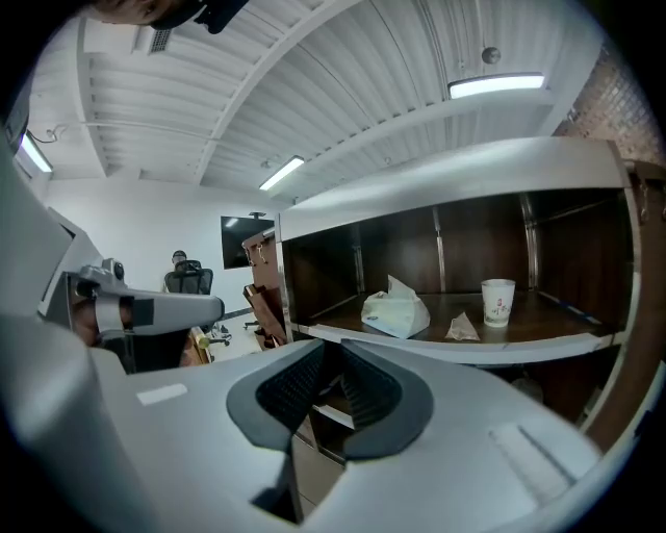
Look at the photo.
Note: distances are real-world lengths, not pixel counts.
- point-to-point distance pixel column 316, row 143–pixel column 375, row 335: 9.4 feet
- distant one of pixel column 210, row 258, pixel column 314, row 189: pixel column 314, row 189
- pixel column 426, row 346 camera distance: 0.7 feet
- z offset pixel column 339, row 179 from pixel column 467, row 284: 10.0 feet
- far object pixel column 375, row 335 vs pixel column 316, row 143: pixel column 316, row 143
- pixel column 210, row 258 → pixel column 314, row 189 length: 9.7 feet
